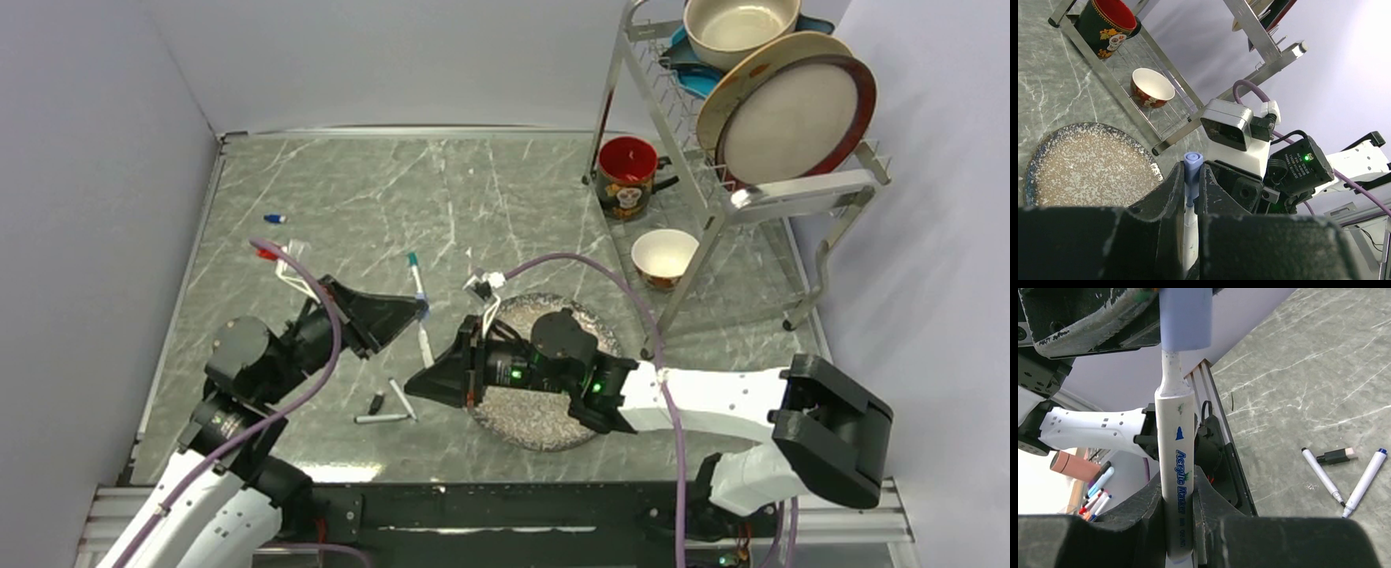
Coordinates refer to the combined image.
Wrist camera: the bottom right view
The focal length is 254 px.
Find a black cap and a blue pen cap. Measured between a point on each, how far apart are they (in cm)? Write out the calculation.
Black cap: pixel (1335, 456), depth ≈ 29.1 cm
Blue pen cap: pixel (1185, 315), depth ≈ 5.7 cm
Difference in the image plane ≈ 17.7 cm
Depth difference = 29.1 − 5.7 = 23.4 cm
Straight-line distance = √(difference in the image plane² + depth difference²) = √(17.7² + 23.4²) = 29.3 cm
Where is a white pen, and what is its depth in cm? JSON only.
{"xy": [1178, 445], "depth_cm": 9.1}
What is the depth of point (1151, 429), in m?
0.36
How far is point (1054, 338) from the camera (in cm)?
9.0
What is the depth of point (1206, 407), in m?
0.54
